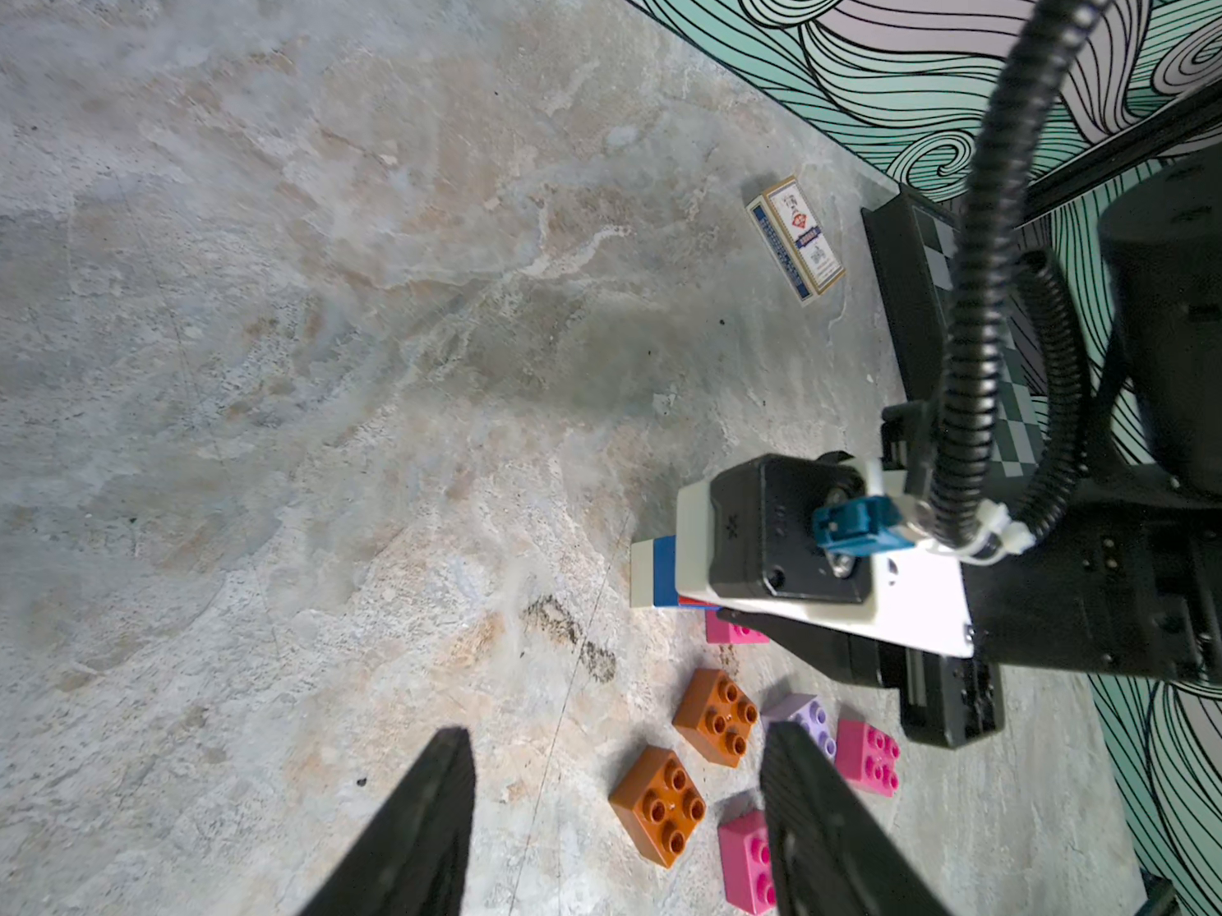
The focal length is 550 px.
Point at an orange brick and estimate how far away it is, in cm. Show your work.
Position in the image: (656, 799)
Opposite edges: (625, 827), (693, 785)
Span in the image = sqrt((693 - 625)**2 + (827 - 785)**2) = 80 px
Real span ~ 3.5 cm
Distance = focal length * real span / span in the image = 550 * 3.5 / 80 = 24.1 cm
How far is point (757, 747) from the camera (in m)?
0.314
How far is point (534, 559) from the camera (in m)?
0.267
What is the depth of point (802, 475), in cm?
14.4
